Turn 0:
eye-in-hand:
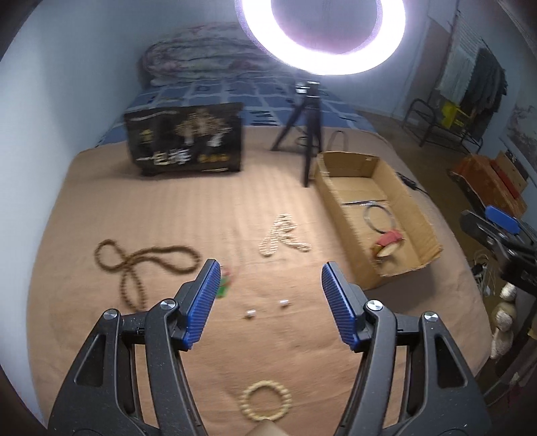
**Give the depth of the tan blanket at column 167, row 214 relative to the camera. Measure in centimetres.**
Close to 32.8 cm.

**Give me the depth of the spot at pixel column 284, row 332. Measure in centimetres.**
Roughly 23.2 cm.

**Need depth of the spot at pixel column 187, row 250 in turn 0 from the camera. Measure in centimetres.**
The depth is 29.1 cm.

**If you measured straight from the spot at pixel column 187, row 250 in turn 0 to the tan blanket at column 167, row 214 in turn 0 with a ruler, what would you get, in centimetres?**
roughly 8.3 cm

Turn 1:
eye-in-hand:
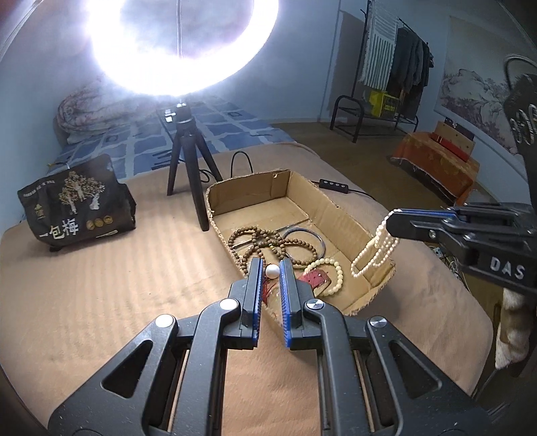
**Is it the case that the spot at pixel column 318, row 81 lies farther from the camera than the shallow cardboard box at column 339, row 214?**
yep

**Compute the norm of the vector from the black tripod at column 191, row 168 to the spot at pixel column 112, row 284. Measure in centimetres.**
About 22.1 cm, straight-line.

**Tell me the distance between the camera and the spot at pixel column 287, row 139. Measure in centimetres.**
69.8 cm, roughly.

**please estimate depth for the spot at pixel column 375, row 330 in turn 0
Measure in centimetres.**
6.0 cm from the camera.

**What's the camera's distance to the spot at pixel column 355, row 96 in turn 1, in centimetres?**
Roughly 199.7 cm.

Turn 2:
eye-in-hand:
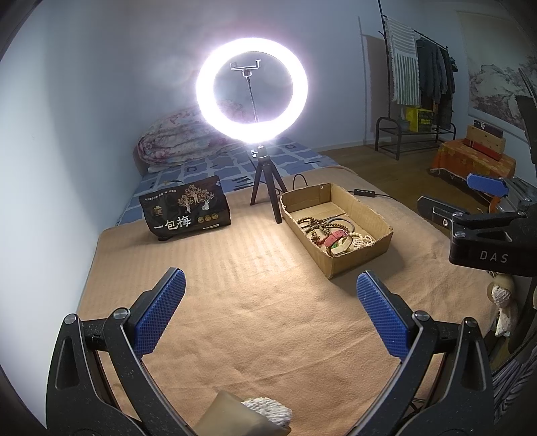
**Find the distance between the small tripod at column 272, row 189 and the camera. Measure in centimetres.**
Roughly 54.9 cm from the viewpoint.

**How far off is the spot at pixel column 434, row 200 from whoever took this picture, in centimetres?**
Around 12.5 cm.

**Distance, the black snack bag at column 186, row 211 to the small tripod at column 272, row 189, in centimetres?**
It's about 23.9 cm.

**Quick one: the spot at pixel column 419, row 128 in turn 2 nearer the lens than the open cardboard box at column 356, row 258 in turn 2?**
nope

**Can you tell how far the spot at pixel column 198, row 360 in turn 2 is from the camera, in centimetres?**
Maybe 25.8 cm.

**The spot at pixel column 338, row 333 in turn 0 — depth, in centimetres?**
About 23.4 cm from the camera.

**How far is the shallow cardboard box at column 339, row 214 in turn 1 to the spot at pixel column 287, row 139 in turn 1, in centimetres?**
That's roughly 47.1 cm.

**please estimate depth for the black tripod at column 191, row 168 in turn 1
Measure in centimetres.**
I'd say 30.2 cm.

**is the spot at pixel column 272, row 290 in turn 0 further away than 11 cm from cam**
yep

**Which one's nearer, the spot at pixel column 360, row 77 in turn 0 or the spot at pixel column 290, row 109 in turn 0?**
Pretty sure it's the spot at pixel column 290, row 109 in turn 0.

